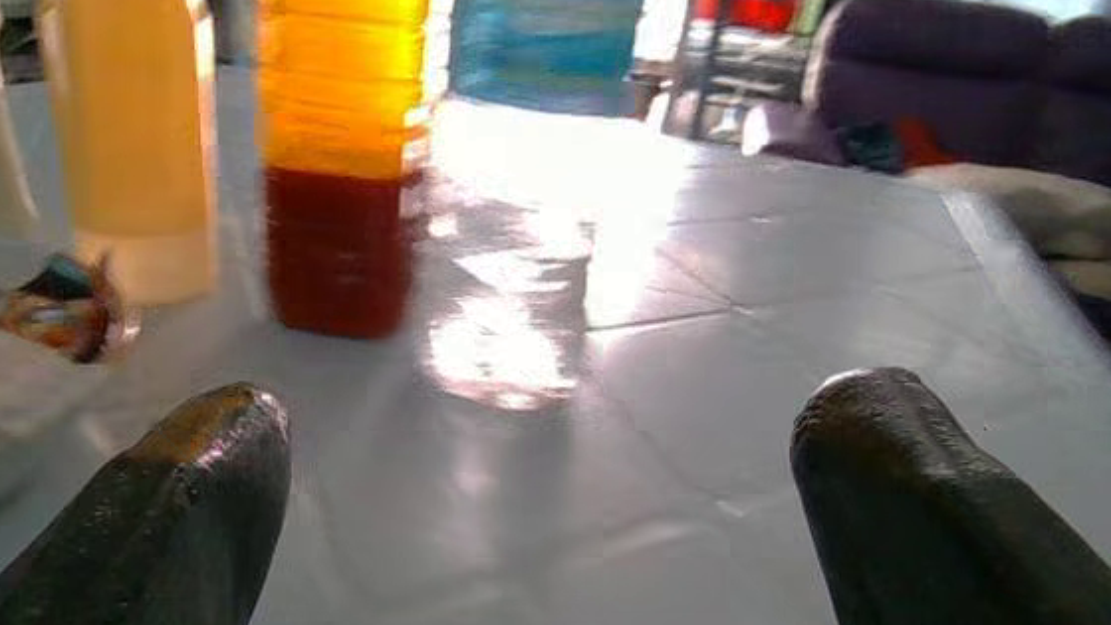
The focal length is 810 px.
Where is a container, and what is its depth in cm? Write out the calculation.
Location: (125, 22)
Edge pixels: (56, 116), (212, 104)
Size in pixels = √((212 − 56)² + (116 − 104)²) = 156 px
Actual size ≈ 5.5 cm
Depth = focal length × actual size / size in pixels = 810 × 5.5 / 156 = 28.6 cm
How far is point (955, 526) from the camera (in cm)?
7.0
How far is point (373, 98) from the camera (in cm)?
27.7
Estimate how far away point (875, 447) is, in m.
0.081
